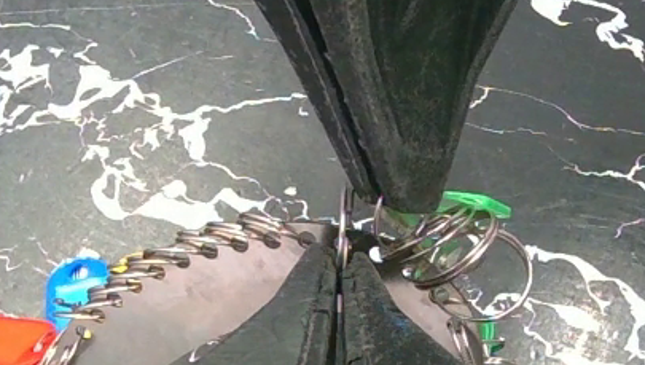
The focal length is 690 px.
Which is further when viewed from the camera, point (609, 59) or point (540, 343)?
point (609, 59)

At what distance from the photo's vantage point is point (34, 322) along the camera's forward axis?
8.86 inches

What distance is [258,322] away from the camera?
9.8 centimetres

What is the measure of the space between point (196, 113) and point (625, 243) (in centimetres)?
16.9

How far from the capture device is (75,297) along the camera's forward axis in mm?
232

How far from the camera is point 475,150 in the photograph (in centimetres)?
26.2

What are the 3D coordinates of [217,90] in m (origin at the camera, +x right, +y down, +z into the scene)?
(-0.042, -0.037, 0.281)

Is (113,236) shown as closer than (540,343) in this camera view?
No

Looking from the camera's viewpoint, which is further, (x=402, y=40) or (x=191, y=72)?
(x=191, y=72)

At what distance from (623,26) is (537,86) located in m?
0.052

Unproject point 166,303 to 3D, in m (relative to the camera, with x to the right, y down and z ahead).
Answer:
(-0.038, 0.029, 0.169)

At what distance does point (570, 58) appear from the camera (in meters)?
0.282

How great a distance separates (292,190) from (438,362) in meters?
0.178

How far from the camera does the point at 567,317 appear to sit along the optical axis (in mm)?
230

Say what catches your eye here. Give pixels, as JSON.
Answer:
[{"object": "green key", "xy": [475, 203]}, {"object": "keyring", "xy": [198, 247]}]

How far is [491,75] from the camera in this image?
279mm

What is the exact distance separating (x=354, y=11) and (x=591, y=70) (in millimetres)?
206

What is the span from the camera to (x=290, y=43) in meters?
0.118
